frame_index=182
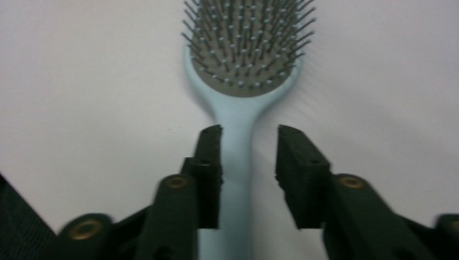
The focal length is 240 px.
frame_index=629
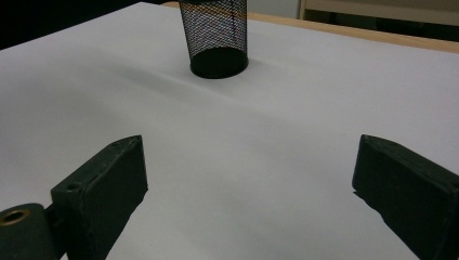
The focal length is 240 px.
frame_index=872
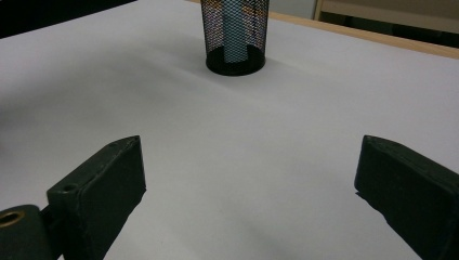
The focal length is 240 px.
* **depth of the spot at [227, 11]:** 24.8 cm
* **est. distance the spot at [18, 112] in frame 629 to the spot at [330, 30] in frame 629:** 50.6 cm
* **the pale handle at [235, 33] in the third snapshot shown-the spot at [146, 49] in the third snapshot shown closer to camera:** The pale handle at [235, 33] in the third snapshot shown
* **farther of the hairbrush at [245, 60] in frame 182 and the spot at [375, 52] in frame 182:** The spot at [375, 52] in frame 182
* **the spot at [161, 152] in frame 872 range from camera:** 21.2 cm
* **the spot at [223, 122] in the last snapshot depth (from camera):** 23.9 cm
